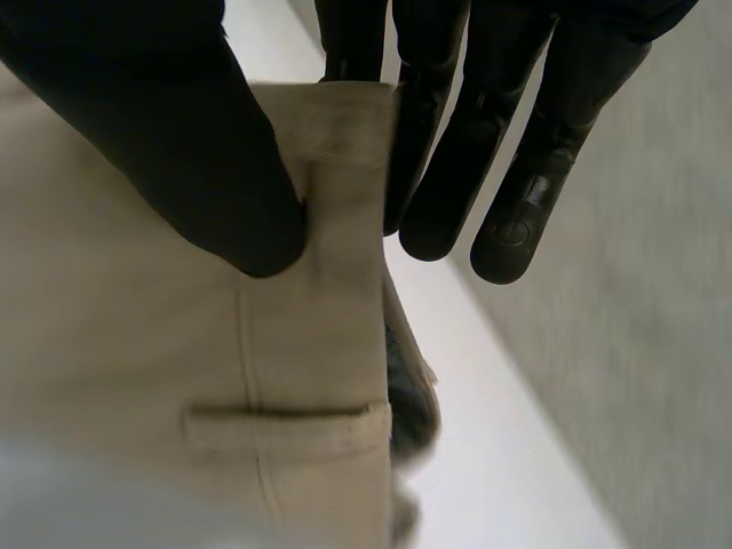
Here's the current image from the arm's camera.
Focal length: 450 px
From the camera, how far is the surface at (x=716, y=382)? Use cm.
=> It's 47.9 cm away.
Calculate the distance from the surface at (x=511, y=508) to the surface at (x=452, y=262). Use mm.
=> About 338 mm.
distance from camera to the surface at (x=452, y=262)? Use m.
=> Looks like 0.641 m.
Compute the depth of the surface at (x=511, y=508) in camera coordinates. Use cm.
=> 37.8 cm or so.
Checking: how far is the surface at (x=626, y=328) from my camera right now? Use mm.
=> Roughly 526 mm.
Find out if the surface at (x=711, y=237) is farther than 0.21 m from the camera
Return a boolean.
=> true
